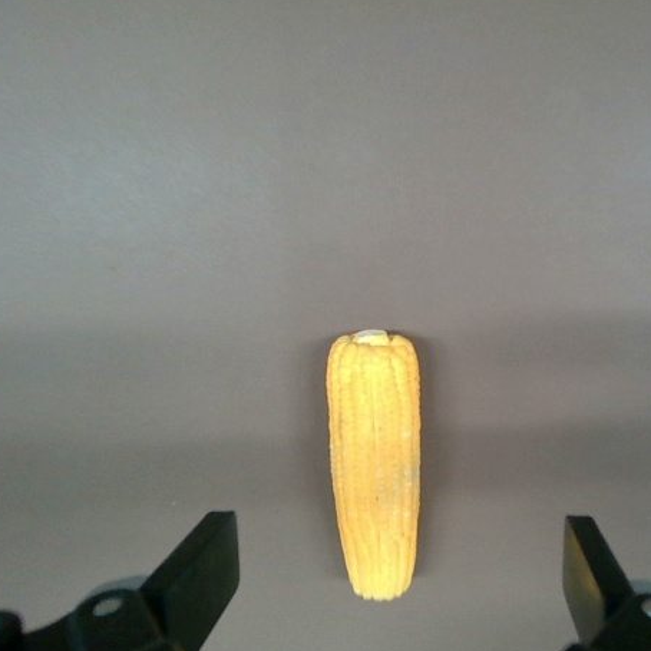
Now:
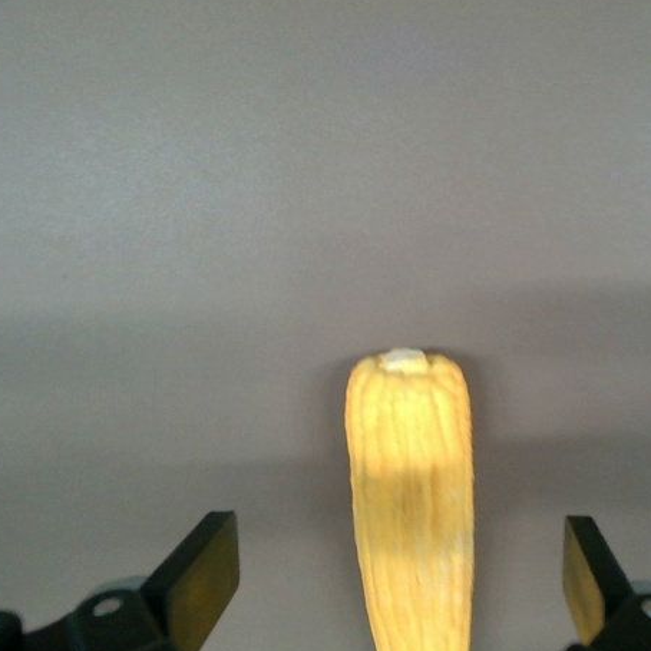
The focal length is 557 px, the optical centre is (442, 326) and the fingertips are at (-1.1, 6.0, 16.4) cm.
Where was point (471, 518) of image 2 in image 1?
[418, 456]
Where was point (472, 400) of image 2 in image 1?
[421, 367]
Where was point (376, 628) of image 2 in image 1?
[344, 536]
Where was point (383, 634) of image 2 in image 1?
[350, 540]
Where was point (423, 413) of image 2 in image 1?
[384, 373]
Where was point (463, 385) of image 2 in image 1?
[414, 355]
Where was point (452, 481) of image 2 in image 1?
[404, 425]
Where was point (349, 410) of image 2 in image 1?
[329, 371]
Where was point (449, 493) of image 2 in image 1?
[401, 434]
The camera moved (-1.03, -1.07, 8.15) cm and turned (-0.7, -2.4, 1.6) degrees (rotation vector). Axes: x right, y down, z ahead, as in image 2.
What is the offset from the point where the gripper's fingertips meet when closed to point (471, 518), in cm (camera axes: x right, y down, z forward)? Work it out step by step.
In image 1: (418, 456)
Lens distortion: small
Without the rotation = (418, 456) rotated by (0.7, 2.4, -1.6) degrees = (445, 449)
Disparity in y = 449 - 518 = -69 px
Pixels from centre = 449 - 326 = 123 px
Depth = (focal length * move down - pixels from centre * move ahead) / disparity = (557 * (-1.07) - 123 * 8.15) / (-69) = (-595.99 - 1002.45) / (-69) = -1598.44 / (-69) = 23.2 cm
Right of the camera = (x - centre x) * depth / focal length = (471 - 442) * 23.2 / 557 = 1.2 cm
Down from the camera = (y - centre y) * depth / focal length = (518 - 326) * 23.2 / 557 = 8.0 cm
From the fingertips = (right, down, depth) - fingertips = (1.2, 8.0, 23.2) - (-1.1, 6.0, 16.4) = (2.3, 2.0, 6.8) cm
If I closed now, would that point be between the fingertips? no
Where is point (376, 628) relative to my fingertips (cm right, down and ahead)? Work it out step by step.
In image 1: (344, 536)
Lens distortion: small
Without the rotation = (344, 536) rotated by (0.7, 2.4, -1.6) degrees = (374, 529)
Disparity in y = 529 - 628 = -99 px
Pixels from centre = 529 - 326 = 203 px
Depth = (focal length * move down - pixels from centre * move ahead) / disparity = (557 * (-1.07) - 203 * 8.15) / (-99) = (-595.99 - 1654.45) / (-99) = -2250.44 / (-99) = 22.7 cm
Right of the camera: about -2.7 cm
Down from the camera: about 12.5 cm
From the fingertips = (right, down, depth) - fingertips = (-2.7, 12.5, 22.7) - (-1.1, 6.0, 16.4) = (-1.6, 6.5, 6.3) cm
If I closed now, would that point be between the fingertips? no
